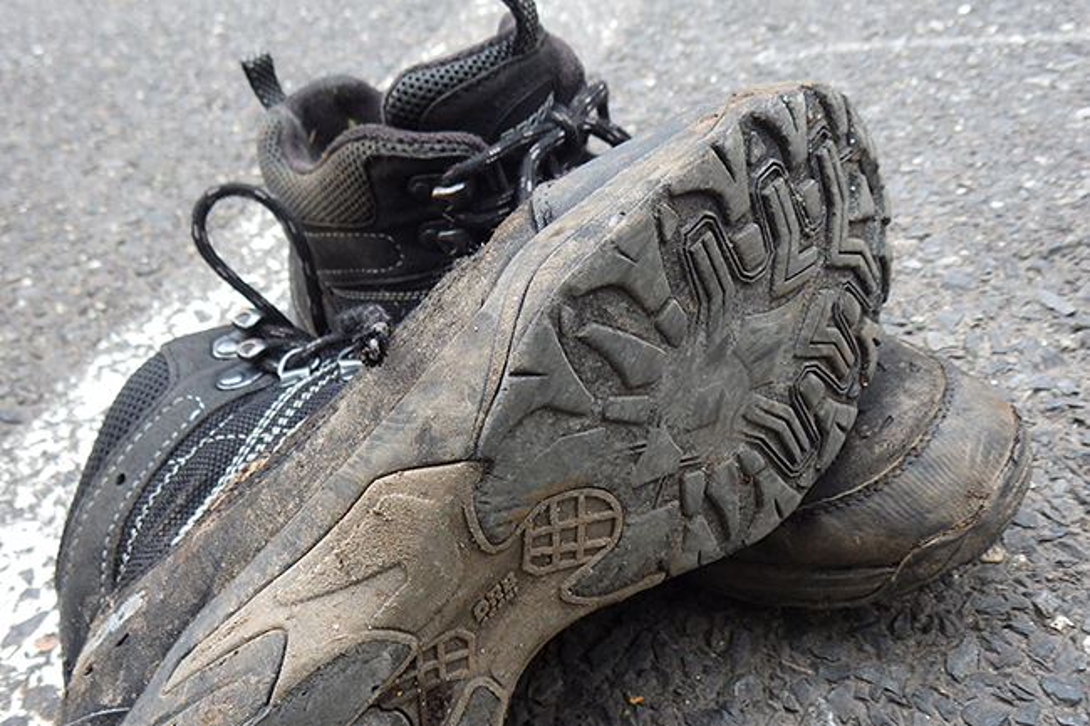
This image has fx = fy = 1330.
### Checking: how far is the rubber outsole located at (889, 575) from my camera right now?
365 mm.

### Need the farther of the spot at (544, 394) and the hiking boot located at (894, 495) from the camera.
The hiking boot located at (894, 495).

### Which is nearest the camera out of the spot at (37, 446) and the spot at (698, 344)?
The spot at (698, 344).

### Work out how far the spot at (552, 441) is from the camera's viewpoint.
316 mm.

